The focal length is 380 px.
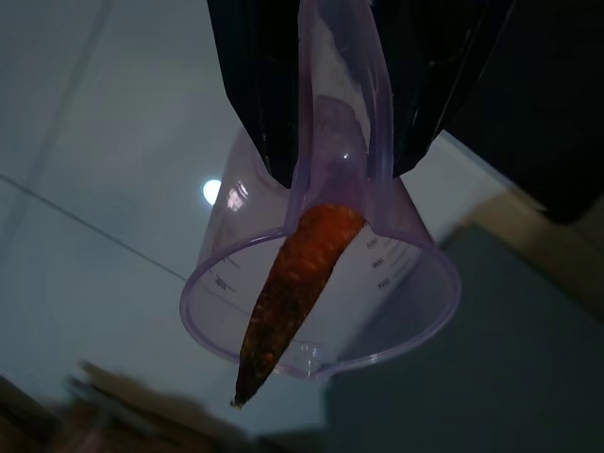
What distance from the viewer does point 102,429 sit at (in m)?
0.59

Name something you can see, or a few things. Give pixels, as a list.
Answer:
- loose carrot (287, 288)

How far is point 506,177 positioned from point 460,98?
523mm

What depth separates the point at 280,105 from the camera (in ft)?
0.23

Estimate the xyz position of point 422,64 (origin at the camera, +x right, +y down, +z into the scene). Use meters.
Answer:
(0.022, -0.031, 0.066)

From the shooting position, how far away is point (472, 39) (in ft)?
0.20

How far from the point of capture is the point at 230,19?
62mm

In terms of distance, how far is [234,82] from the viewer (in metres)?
0.07

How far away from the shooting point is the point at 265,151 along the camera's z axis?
0.08m

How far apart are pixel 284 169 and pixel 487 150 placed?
0.51m

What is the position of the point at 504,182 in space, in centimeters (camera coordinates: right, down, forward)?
(29.6, -7.9, 52.4)

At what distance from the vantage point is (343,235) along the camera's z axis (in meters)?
0.09

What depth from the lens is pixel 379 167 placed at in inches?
3.22
